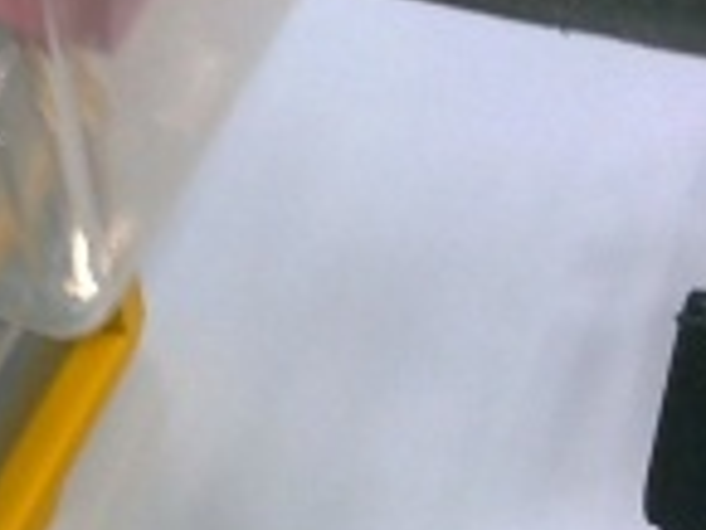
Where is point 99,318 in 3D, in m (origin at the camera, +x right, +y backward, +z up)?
(-0.033, -0.134, -0.007)

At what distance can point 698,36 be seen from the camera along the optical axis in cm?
140.1

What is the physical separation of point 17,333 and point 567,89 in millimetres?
288

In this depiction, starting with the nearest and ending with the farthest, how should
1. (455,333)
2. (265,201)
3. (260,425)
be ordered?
(260,425) < (455,333) < (265,201)

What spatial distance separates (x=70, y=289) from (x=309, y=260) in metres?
0.29

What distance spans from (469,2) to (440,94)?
97.9 cm

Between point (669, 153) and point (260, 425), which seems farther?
point (669, 153)

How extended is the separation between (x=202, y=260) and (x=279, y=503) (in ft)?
0.36

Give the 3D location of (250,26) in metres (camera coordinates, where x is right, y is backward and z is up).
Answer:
(-0.016, -0.158, 0.035)

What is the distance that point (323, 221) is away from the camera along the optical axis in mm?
434

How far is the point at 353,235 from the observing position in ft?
1.41

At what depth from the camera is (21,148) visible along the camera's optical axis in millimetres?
108

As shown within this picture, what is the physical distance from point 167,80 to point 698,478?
7.4 centimetres

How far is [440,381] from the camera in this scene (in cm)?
39.1

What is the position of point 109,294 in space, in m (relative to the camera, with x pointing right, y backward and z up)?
(-0.031, -0.134, -0.004)

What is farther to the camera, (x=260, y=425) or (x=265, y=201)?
(x=265, y=201)

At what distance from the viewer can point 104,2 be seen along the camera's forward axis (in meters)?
0.10

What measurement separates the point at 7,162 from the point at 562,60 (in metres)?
0.41

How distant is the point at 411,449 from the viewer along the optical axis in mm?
373

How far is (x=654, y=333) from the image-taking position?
0.41 metres

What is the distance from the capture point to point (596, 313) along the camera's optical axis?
1.354 ft

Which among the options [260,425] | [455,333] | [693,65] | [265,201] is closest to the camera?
[260,425]
